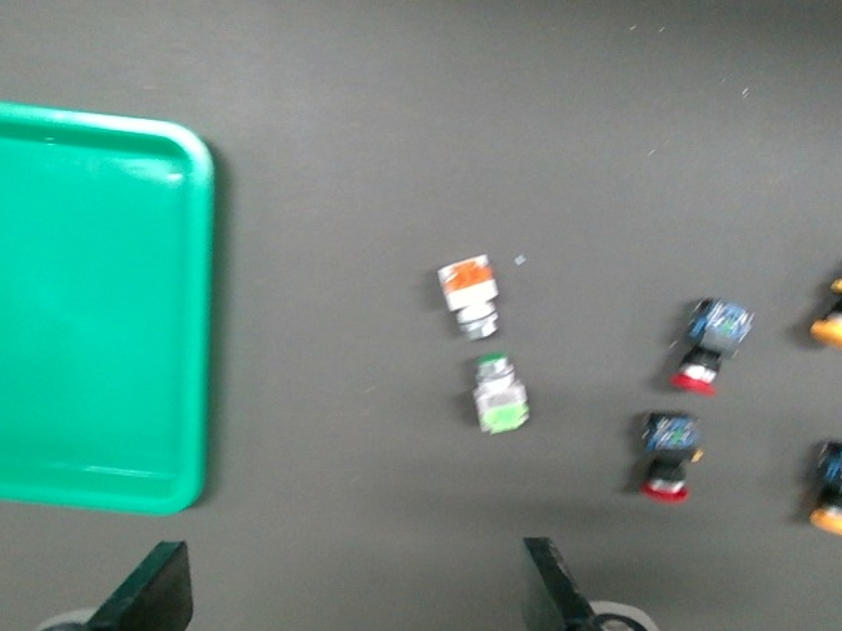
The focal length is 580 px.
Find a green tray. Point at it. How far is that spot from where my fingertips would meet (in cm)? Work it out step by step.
Where the fingertips would meet: at (358, 578), depth ≈ 16.4 cm
Green tray: at (65, 221), depth ≈ 48.3 cm
Forward = object depth − fingertip depth = 48.3 − 16.4 = 31.9 cm
Right of the fingertips ≈ -26.8 cm
Down from the fingertips ≈ -18.1 cm
Total distance = √(forward² + right² + down²) = √(31.9² + (-26.8)² + (-18.1)²) = 45.4 cm
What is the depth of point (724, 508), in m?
0.54
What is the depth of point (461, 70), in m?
0.46
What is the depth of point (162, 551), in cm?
14.3
